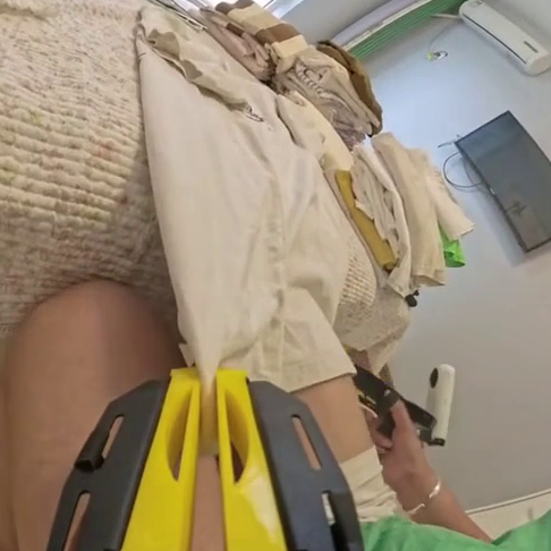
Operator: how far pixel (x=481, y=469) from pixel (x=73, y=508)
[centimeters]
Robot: approx 246.4 cm
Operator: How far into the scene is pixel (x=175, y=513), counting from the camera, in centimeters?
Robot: Maybe 5.4 cm.
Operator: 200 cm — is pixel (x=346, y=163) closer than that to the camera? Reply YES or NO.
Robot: YES
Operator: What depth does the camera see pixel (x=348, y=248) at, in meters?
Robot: Its depth is about 0.588 m.
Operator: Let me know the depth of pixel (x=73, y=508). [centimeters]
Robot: Pixel (x=73, y=508) sits about 5.0 cm away.
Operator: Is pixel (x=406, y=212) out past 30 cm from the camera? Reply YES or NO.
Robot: YES
